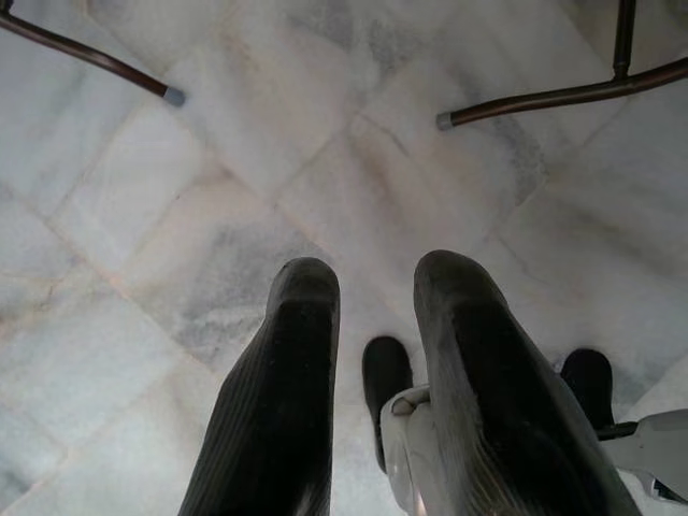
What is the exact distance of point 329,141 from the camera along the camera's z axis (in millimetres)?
679

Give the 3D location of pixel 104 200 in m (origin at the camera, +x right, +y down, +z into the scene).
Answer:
(-0.376, -0.085, 0.677)

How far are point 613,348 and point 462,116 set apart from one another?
41.1cm

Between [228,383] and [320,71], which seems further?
[320,71]

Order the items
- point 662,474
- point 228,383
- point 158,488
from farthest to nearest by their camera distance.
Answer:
point 158,488 > point 662,474 > point 228,383

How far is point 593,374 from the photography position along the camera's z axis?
24.22 inches

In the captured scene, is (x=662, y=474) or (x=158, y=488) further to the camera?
(x=158, y=488)

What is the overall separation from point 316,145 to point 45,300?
0.479 metres

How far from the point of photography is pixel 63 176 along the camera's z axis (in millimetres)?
682

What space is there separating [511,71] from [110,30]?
0.647 metres

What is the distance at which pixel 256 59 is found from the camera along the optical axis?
69.4cm

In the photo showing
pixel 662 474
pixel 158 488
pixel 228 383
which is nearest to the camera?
pixel 228 383

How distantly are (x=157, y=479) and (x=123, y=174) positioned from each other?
464mm

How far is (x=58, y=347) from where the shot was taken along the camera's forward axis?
25.98 inches

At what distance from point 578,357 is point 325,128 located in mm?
513

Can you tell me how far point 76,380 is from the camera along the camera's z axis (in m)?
0.655

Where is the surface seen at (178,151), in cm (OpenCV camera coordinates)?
(-26.1, -16.3, 68.0)

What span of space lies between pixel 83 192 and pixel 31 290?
169 millimetres

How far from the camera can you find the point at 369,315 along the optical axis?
653mm

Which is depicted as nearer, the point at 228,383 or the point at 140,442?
the point at 228,383

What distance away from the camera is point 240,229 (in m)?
0.667

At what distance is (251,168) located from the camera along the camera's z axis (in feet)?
2.218

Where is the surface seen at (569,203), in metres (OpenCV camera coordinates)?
(0.340, -0.079, 0.665)
